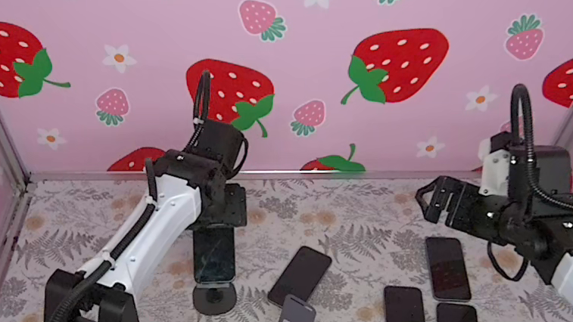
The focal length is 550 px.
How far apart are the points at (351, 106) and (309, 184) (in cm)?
19.3
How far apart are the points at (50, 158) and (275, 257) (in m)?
0.55
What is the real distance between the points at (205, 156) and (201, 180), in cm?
9.6
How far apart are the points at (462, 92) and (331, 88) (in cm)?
27.0
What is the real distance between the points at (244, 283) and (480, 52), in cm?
62.8
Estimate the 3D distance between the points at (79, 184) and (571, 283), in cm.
97.7
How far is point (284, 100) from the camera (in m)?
1.13
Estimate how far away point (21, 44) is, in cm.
101.8
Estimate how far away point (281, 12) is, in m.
0.98
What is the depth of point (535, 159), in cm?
62.9
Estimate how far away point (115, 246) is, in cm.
60.3
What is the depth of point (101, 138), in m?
1.18
